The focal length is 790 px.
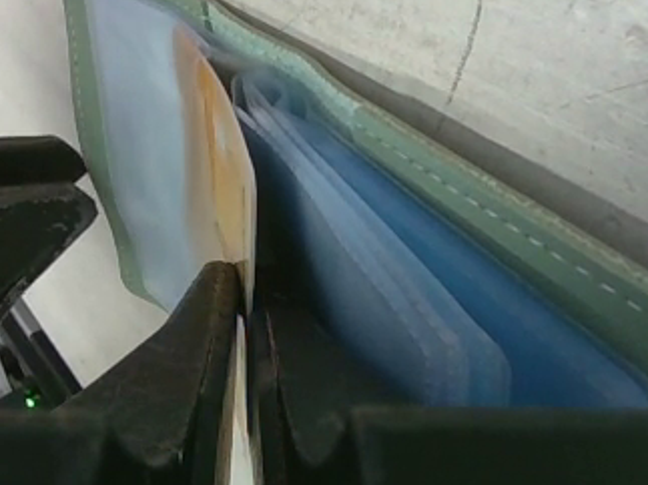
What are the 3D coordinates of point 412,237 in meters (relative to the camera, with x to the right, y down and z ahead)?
(0.011, -0.001, 0.105)

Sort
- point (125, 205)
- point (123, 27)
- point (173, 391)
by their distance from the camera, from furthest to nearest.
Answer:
point (125, 205)
point (123, 27)
point (173, 391)

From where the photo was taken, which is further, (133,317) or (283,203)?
(133,317)

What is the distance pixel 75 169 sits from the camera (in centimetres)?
20.7

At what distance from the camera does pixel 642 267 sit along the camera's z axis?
87 millimetres

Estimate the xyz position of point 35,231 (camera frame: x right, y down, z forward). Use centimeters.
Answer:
(-7.1, -0.3, 18.9)

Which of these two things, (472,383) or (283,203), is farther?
(283,203)

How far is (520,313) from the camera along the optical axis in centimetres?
9.7

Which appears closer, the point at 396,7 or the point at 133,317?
the point at 396,7

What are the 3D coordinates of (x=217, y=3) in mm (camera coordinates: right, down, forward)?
(-18, -41, 133)

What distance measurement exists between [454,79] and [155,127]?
0.096m

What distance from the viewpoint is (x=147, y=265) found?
226 millimetres

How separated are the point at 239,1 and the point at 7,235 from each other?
9.4 centimetres

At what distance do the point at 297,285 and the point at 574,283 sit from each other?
4.6 centimetres

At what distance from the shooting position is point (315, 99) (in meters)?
0.118

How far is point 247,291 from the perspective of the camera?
127mm

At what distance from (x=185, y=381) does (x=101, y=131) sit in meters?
0.129

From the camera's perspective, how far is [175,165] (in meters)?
0.177

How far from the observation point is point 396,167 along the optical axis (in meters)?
0.109

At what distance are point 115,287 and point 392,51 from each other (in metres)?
0.202

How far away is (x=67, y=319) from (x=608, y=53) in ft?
1.126

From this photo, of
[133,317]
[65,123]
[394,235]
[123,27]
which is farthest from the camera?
[133,317]

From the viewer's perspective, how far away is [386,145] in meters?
0.109
